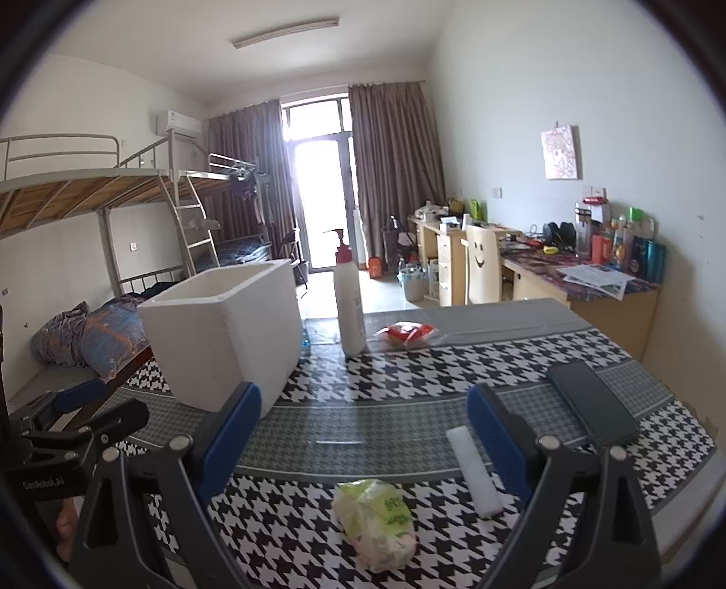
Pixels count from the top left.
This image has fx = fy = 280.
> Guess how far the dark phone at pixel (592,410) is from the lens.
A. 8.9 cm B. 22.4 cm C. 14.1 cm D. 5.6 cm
B
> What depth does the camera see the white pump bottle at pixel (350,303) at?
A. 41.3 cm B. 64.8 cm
A
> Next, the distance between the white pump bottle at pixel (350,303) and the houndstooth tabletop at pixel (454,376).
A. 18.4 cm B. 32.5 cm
A
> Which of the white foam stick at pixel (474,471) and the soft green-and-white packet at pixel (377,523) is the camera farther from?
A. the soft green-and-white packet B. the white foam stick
B
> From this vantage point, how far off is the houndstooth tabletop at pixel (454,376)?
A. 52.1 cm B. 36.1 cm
B
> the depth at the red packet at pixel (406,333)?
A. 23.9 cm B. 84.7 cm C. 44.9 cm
C
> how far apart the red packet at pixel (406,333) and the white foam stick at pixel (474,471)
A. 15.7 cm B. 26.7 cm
B
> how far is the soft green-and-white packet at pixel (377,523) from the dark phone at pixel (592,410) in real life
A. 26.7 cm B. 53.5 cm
A
